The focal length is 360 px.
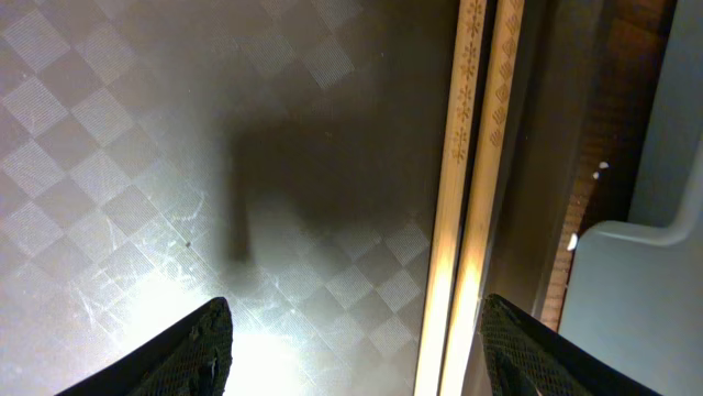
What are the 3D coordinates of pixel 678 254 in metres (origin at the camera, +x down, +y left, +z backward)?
(0.017, -0.097, -0.104)

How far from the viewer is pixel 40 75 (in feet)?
0.33

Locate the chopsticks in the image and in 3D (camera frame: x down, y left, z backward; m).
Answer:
(472, 198), at (0.001, -0.043, -0.122)

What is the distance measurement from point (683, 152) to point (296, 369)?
0.480 ft

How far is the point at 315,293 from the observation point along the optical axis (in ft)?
0.40

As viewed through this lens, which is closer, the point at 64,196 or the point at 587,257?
the point at 64,196

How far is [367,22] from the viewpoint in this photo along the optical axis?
0.11 m

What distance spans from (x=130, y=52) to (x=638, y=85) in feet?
0.57

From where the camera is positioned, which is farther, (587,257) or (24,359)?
(587,257)

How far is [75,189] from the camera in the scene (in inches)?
4.14

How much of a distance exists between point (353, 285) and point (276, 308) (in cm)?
2.7

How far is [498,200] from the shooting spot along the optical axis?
127 mm

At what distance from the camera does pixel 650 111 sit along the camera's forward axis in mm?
132

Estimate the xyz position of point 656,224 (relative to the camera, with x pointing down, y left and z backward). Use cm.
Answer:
(1.0, -10.5, -12.0)

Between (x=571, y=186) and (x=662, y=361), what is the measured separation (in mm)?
60

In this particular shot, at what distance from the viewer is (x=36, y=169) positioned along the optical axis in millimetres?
103

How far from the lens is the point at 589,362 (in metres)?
0.06

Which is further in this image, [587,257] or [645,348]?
[587,257]
